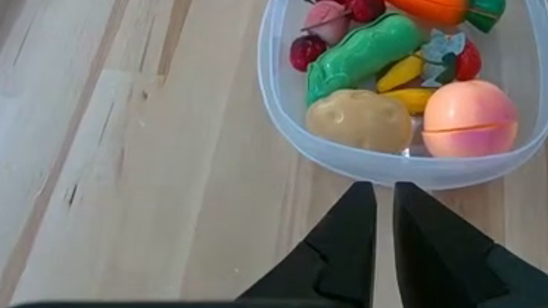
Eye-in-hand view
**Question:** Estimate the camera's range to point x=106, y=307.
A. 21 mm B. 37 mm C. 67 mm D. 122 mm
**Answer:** B

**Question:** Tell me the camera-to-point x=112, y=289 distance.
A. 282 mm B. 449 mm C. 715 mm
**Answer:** A

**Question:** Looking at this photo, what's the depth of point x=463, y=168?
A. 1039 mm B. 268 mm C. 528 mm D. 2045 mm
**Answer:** B

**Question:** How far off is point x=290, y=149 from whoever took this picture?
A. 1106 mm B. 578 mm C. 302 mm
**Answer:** C

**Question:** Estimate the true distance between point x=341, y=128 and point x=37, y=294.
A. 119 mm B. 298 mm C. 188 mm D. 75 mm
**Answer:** C

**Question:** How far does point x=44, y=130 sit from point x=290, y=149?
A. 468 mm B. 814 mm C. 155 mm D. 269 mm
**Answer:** C

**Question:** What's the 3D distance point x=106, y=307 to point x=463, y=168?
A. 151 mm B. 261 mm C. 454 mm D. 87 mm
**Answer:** B

